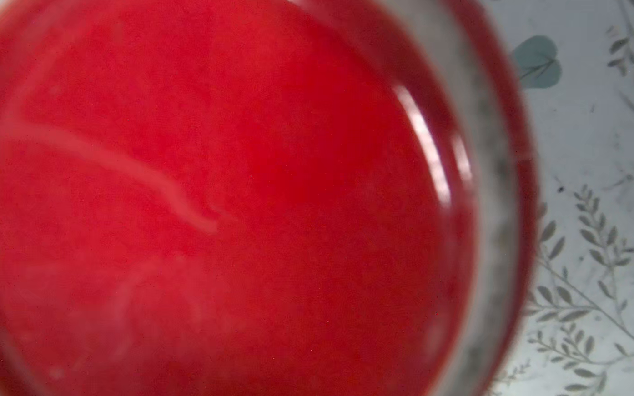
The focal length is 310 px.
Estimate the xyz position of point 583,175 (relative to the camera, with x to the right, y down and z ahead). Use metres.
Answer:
(0.101, -0.008, 0.134)

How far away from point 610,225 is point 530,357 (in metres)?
0.06

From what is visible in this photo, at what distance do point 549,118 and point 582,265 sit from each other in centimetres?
5.6

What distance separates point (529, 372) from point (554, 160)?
82 millimetres

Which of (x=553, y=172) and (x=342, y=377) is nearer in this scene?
(x=342, y=377)

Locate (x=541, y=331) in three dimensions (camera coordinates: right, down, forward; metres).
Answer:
(0.089, 0.051, 0.140)

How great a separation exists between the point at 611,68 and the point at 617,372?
11.4 cm

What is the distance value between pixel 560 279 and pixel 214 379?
13.8 centimetres

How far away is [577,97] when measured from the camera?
13.0 cm

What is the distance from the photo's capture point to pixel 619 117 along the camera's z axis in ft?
0.43

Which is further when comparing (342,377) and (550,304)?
(550,304)

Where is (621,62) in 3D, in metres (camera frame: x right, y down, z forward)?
(0.111, -0.047, 0.130)

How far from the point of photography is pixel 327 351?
0.08 meters

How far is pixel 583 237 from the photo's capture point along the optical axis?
0.449ft

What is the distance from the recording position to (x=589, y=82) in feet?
0.42

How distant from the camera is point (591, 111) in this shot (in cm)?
13.1

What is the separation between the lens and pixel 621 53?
12.9cm

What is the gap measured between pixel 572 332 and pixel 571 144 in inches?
2.80

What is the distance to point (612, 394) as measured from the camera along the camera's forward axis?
0.481 ft

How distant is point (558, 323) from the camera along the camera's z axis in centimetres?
14.0
